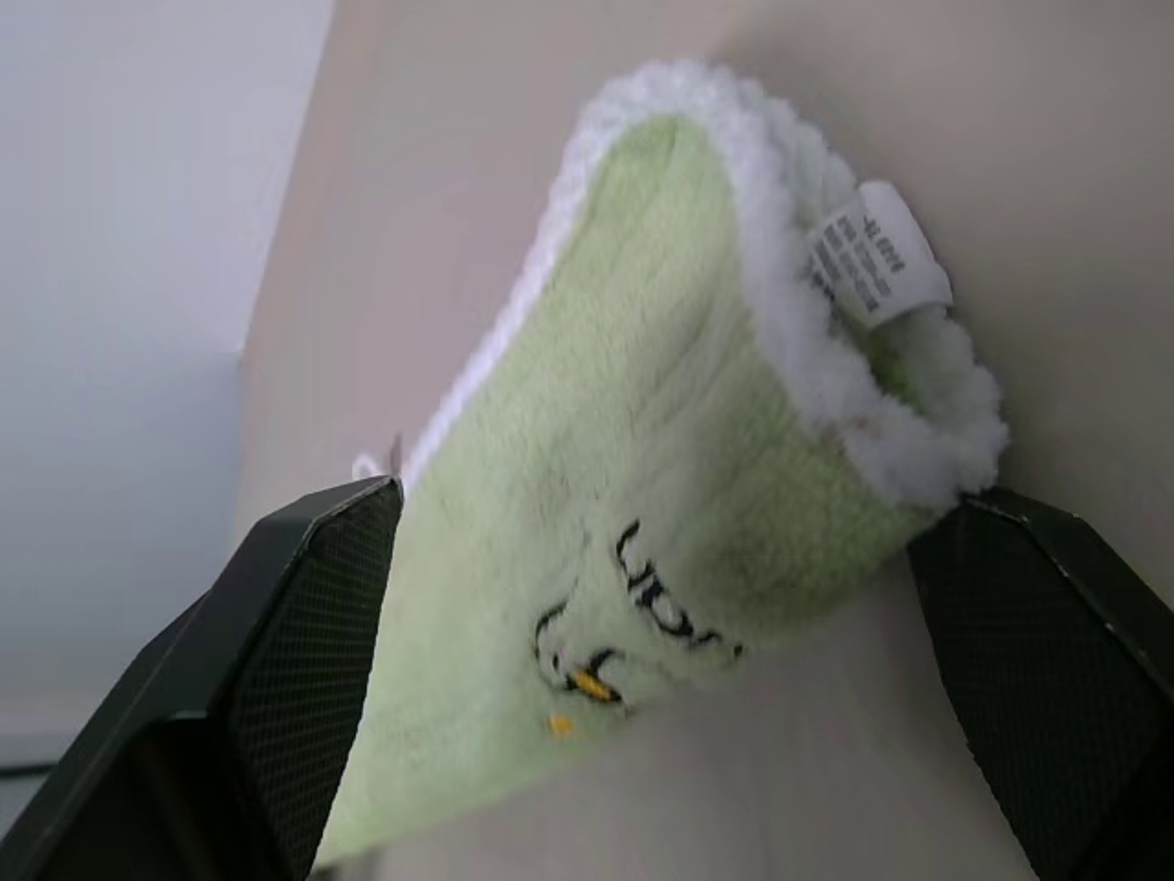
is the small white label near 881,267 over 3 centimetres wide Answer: no
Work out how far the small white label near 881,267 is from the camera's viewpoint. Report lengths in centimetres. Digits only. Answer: 8.4
